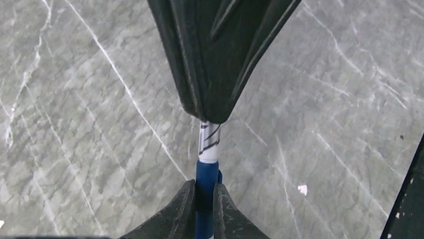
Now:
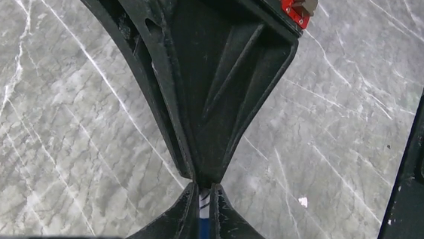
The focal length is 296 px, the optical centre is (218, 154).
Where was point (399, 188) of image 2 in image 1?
[411, 181]
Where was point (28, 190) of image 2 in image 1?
[35, 166]
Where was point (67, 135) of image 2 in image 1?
[74, 117]
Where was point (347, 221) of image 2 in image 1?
[350, 211]
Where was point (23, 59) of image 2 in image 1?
[42, 49]
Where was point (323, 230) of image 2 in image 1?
[322, 219]
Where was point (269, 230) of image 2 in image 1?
[264, 215]
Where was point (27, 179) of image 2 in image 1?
[35, 156]
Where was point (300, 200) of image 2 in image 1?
[299, 187]
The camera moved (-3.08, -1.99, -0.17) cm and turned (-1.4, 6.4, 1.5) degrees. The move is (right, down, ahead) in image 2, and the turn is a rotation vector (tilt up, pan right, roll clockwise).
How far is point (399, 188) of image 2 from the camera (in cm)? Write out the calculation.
In image 1: (411, 181)
Lens distortion: small
With the camera's turn undone = (411, 181) rotated by (1.4, -6.4, -1.5) degrees = (367, 168)
Shift in x = 367 - 399 = -32 px
Pixels from centre = 367 - 218 = 149 px
Depth = (focal length * move right - pixels from centre * move ahead) / shift = (296 * (-3.08) - 149 * (-0.17)) / (-32) = (-911.68 - (-25.33)) / (-32) = -886.35 / (-32) = 27.7 cm
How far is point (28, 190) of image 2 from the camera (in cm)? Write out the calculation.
In image 1: (35, 166)
Lens distortion: small
With the camera's turn undone = (35, 166) rotated by (1.4, -6.4, -1.5) degrees = (-14, 165)
Shift in x = -14 - 28 = -42 px
Pixels from centre = -14 - 218 = -232 px
Depth = (focal length * move right - pixels from centre * move ahead) / shift = (296 * (-3.08) - (-232) * (-0.17)) / (-42) = (-911.68 - 39.44) / (-42) = -951.12 / (-42) = 22.6 cm
